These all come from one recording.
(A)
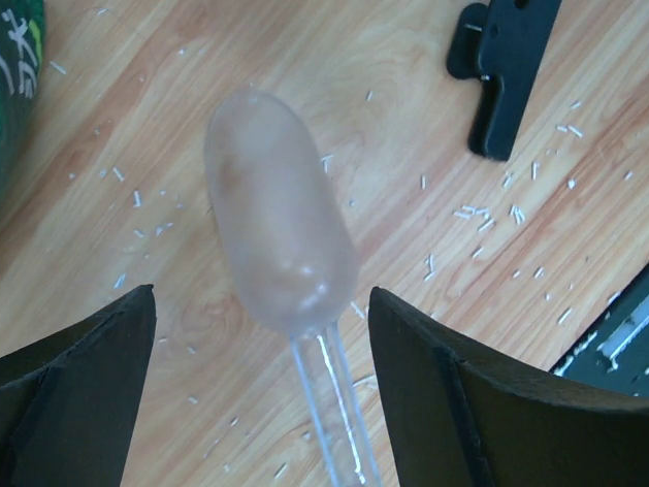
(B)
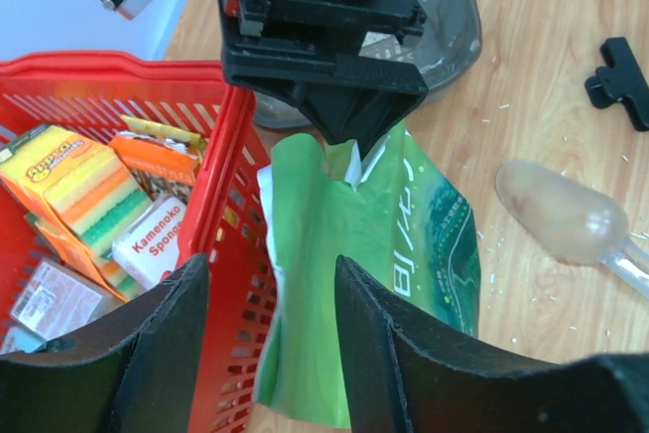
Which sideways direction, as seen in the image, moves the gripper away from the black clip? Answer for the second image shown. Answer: left
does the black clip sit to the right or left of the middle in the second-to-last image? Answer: right
